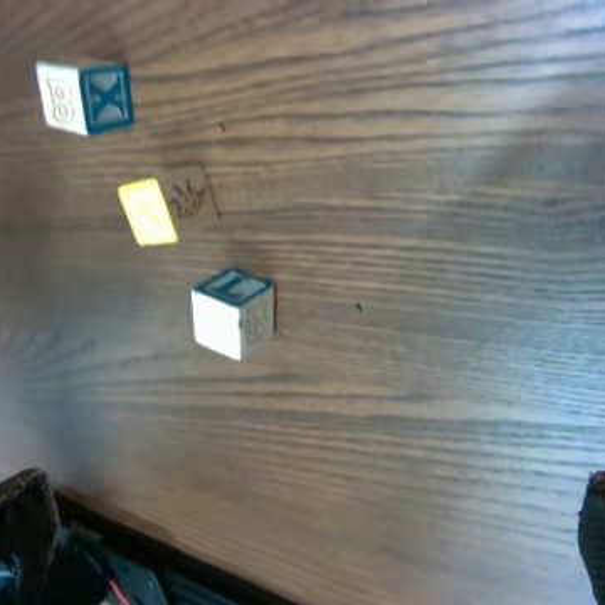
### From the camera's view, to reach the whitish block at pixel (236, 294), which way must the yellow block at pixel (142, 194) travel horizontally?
right

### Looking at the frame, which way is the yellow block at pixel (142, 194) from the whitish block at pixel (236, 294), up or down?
up

